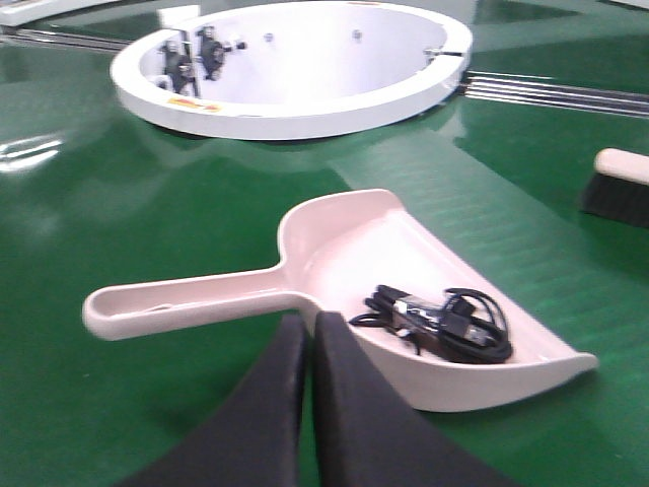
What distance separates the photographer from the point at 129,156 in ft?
2.042

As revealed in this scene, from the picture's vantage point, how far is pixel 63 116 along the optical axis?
73.5 centimetres

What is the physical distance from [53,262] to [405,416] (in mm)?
451

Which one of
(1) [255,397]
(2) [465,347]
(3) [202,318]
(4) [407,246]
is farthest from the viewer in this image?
(4) [407,246]

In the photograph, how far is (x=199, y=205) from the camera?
0.525 meters

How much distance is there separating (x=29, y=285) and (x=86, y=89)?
1.608 ft

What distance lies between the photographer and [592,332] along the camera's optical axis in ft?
1.194

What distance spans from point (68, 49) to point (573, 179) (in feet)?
3.190

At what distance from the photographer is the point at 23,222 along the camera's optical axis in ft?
1.683

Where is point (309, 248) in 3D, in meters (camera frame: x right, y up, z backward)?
(0.000, -0.023, -0.433)

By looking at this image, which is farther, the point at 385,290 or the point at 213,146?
the point at 213,146

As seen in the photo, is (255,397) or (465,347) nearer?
(255,397)

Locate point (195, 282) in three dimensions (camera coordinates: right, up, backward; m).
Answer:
(-0.068, -0.036, -0.299)

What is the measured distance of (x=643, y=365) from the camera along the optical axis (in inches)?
13.29

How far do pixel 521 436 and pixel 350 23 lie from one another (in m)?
0.994

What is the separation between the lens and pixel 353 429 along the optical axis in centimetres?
7.5

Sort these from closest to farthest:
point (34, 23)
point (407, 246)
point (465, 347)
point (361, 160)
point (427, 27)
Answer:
point (465, 347) → point (407, 246) → point (361, 160) → point (427, 27) → point (34, 23)

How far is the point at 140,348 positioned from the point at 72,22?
114.0 centimetres

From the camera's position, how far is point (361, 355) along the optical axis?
0.102 m

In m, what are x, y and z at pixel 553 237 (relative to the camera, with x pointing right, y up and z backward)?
(0.220, -0.015, -0.457)

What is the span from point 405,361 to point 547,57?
2.596 feet

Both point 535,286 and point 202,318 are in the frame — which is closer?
point 202,318

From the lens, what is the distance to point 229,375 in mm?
343
